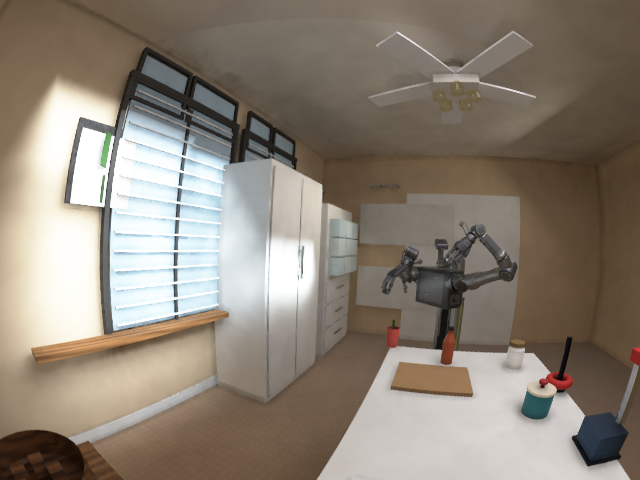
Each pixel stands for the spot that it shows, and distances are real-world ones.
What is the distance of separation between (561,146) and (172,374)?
480.7cm

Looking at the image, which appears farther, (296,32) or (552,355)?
(552,355)

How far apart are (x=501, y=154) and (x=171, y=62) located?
4008 mm

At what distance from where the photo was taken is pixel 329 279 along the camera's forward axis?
126.29 inches

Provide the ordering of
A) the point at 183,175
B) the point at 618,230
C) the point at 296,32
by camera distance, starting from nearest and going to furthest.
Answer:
1. the point at 296,32
2. the point at 183,175
3. the point at 618,230

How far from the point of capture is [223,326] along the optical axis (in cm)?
217.8

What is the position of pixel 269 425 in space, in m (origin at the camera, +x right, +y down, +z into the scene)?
(-0.364, 1.337, 1.708)

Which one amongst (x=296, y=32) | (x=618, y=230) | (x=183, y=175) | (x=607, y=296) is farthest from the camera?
(x=607, y=296)

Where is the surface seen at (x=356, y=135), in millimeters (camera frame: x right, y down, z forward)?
(452, -1294, 3312)

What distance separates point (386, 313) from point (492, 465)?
11.738 feet

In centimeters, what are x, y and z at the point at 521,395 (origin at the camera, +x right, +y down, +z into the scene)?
(78.6, 60.6, 78.4)

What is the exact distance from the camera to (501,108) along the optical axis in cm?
209.4

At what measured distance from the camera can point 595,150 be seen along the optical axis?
2.29m

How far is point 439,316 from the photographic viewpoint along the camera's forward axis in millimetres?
2167

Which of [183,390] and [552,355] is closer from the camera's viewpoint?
[183,390]

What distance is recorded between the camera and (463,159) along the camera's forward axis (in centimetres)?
358.6

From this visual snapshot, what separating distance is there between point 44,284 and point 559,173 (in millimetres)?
5468

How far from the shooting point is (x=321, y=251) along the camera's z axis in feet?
10.33

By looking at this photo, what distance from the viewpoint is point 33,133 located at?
2.727 feet

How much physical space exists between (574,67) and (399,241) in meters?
3.04

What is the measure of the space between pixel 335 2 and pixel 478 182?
10.512 ft

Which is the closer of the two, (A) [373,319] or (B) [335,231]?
(B) [335,231]

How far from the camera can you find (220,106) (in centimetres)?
210.7
